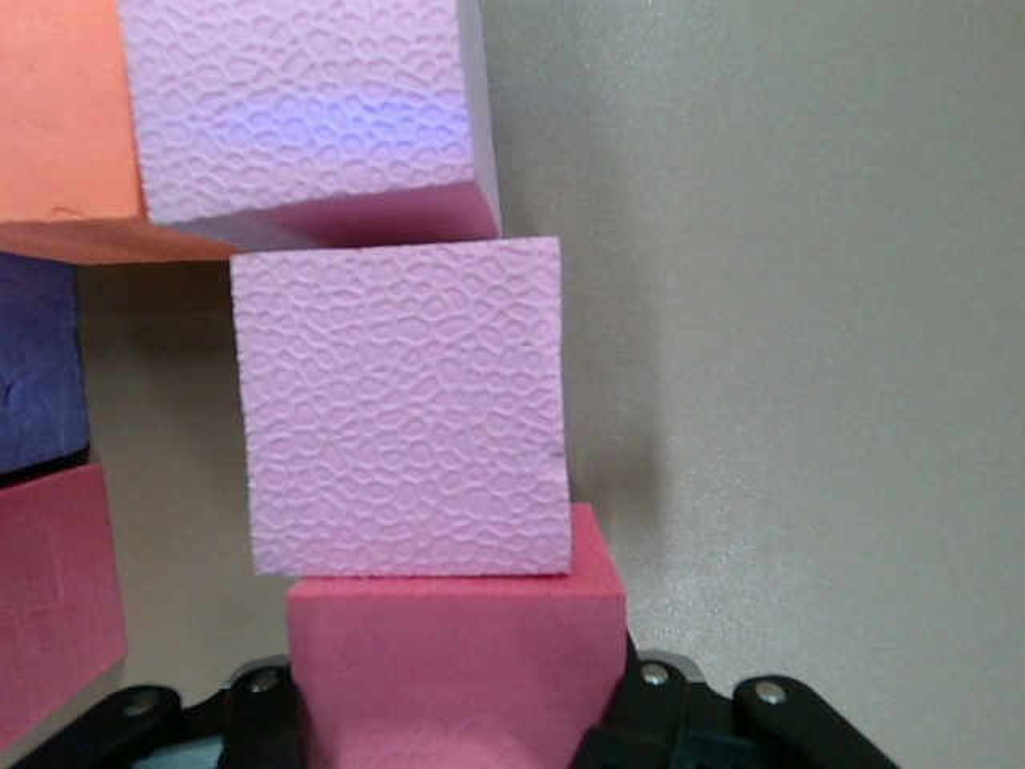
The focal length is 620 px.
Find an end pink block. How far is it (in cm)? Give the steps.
Pixel: (454, 673)
Endpoints: (299, 688), (625, 626)
Apparent size = sqrt((625 - 299)^2 + (688 - 626)^2) = 332 px
Actual size ≈ 5.7 cm
Distance = focal length * actual size / apparent size = 620 * 5.7 / 332 = 10.6 cm
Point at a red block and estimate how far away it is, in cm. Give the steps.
Pixel: (61, 624)
Endpoints: (62, 471), (62, 704)
Apparent size = 704 - 471 = 233 px
Actual size ≈ 5.9 cm
Distance = focal length * actual size / apparent size = 620 * 5.9 / 233 = 15.7 cm
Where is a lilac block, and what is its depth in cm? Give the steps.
Pixel: (401, 367)
Endpoints: (394, 247), (410, 573)
Apparent size = sqrt((410 - 394)^2 + (573 - 247)^2) = 326 px
Actual size ≈ 5.7 cm
Distance = focal length * actual size / apparent size = 620 * 5.7 / 326 = 10.8 cm
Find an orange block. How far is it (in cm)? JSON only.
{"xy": [72, 207], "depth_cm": 10.9}
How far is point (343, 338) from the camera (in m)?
0.107
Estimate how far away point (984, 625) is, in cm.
16.5
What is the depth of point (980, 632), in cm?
16.5
